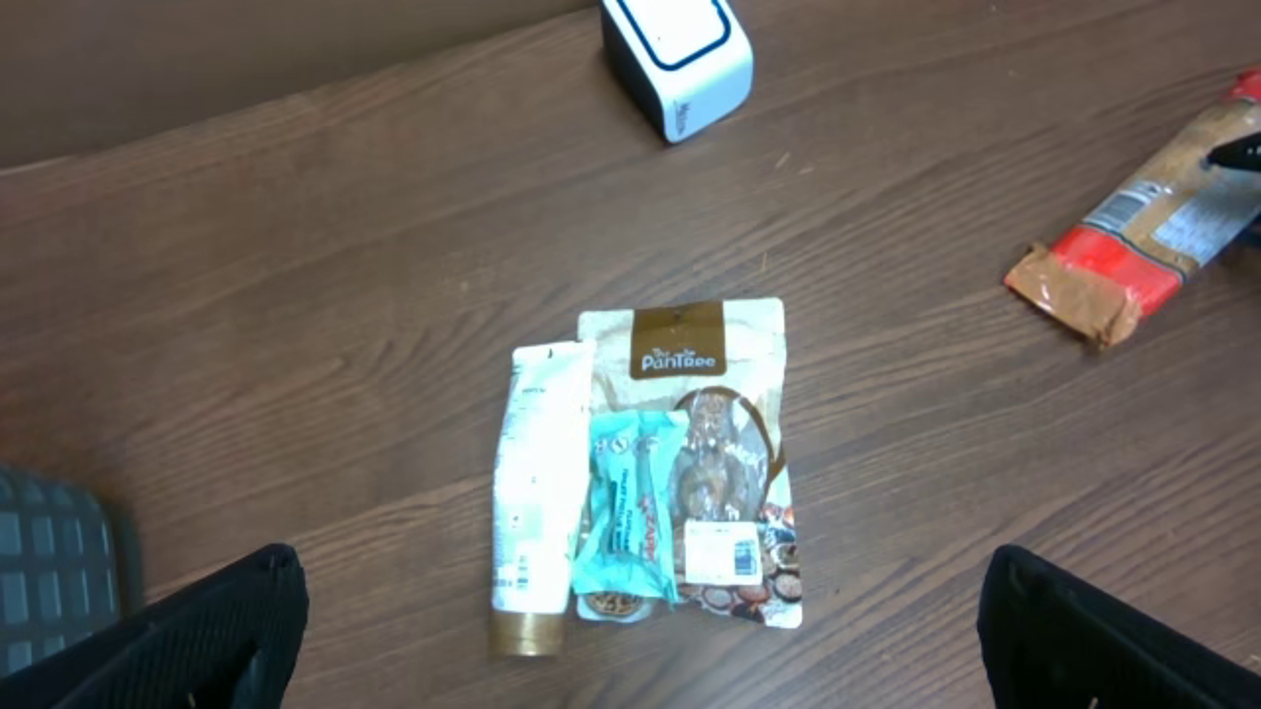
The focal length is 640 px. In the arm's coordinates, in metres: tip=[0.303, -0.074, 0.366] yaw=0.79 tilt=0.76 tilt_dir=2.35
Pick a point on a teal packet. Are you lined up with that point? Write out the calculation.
Teal packet: at (623, 564)
Going straight down, the gripper lands at: (622, 563)
Error right in the picture ~ 0.001 m
Error up in the picture ~ -0.001 m
Picture right, in the arm's axes = (cos(yaw), sin(yaw)) = (cos(0.79), sin(0.79)) = (0.704, 0.710)
Picture up, in the arm's axes = (-sin(yaw), cos(yaw)) = (-0.710, 0.704)
Move = error right * picture right + error up * picture up = 0.001 * (0.704, 0.710) + (-0.001) * (-0.710, 0.704) = (0.001, 0.000) m
New position = tip + move = (0.303, -0.074) + (0.001, 0.000) = (0.304, -0.074) m
Distance to move = sqrt(0.001**2 + 0.000**2) = 0.001 m
Lined up (within 0.02 m)? 0.001 < 0.02, so yes
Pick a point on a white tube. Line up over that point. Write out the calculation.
White tube: at (540, 461)
Going straight down, the gripper lands at: (622, 563)
Error right in the picture ~ -0.058 m
Error up in the picture ~ 0.067 m
Picture right, in the arm's axes = (cos(yaw), sin(yaw)) = (cos(0.79), sin(0.79)) = (0.704, 0.710)
Picture up, in the arm's axes = (-sin(yaw), cos(yaw)) = (-0.710, 0.704)
Move = error right * picture right + error up * picture up = -0.058 * (0.704, 0.710) + 0.067 * (-0.710, 0.704) = (-0.088, 0.006) m
New position = tip + move = (0.303, -0.074) + (-0.088, 0.006) = (0.215, -0.068) m
Distance to move = sqrt((-0.088)**2 + 0.006**2) = 0.088 m
Lined up to begin with (within 0.02 m)? 0.088 >= 0.02, so no
